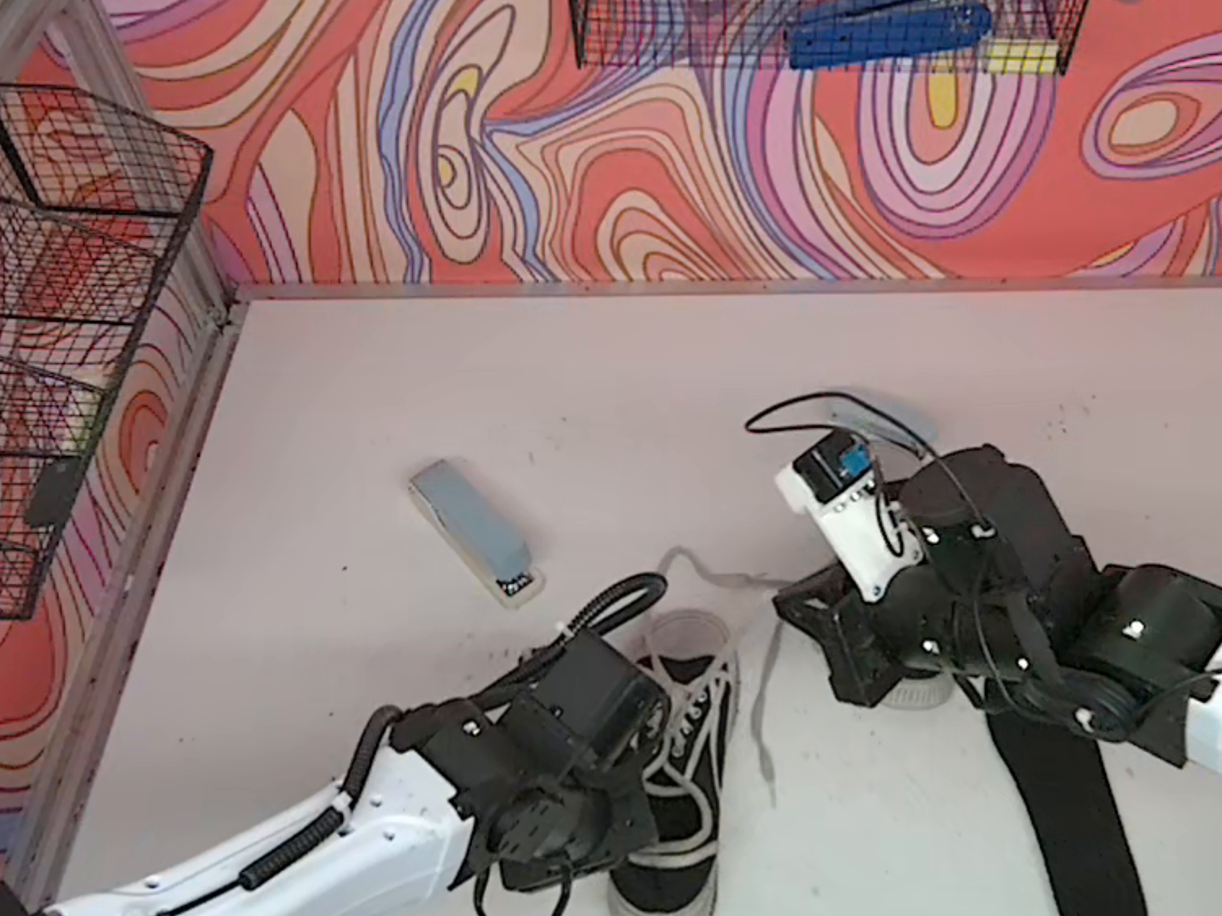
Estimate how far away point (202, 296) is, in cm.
123.1
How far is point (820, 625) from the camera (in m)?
0.658
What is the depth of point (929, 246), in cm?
123.1
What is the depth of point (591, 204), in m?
1.187
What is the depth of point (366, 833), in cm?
53.7
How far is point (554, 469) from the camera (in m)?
1.095
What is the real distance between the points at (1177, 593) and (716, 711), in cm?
41.5
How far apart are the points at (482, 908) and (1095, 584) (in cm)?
38.9
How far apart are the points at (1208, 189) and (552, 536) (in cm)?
72.5
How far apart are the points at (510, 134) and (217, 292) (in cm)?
37.0
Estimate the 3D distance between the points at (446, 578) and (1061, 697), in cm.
60.7
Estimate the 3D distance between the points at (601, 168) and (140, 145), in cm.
41.9
